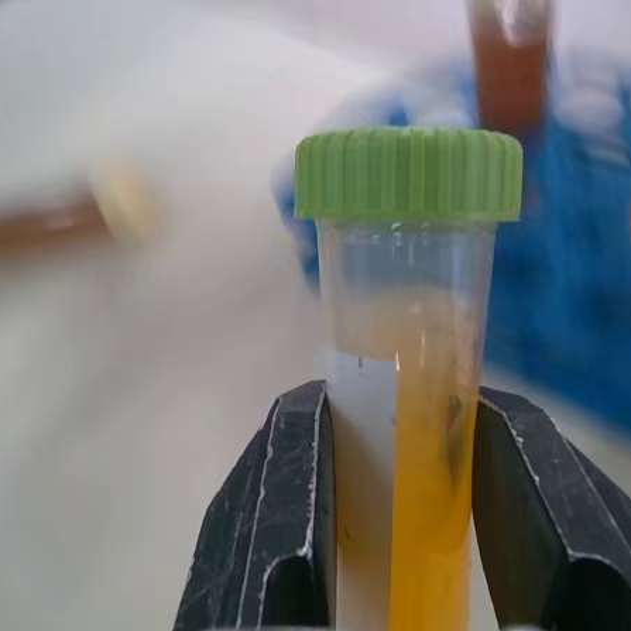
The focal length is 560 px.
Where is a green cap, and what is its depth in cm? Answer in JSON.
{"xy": [373, 172], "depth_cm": 7.3}
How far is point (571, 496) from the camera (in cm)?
6.4
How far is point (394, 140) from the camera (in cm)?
7.2
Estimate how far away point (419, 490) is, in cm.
8.1
